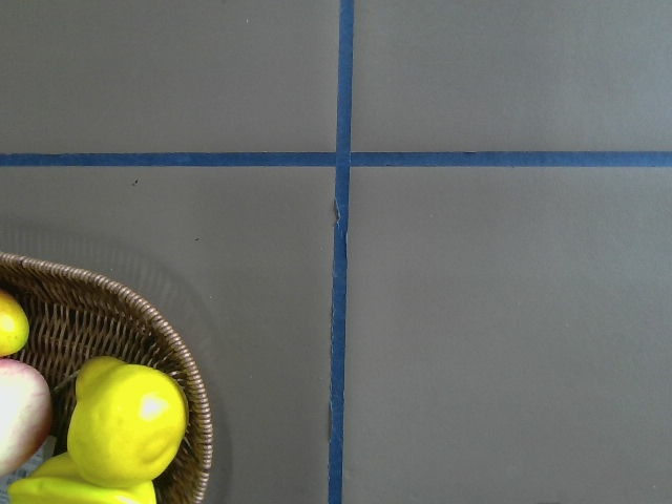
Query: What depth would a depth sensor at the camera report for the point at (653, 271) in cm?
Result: The point at (653, 271) sits about 32.5 cm away.
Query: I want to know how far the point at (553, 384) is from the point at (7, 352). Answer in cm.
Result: ~38.2 cm
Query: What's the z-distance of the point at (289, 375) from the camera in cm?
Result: 35.8 cm from the camera.
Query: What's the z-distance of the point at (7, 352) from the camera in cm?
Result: 34.0 cm from the camera.
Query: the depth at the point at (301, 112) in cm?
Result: 35.1 cm, roughly.
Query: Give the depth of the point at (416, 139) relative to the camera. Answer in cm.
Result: Close to 34.2 cm.
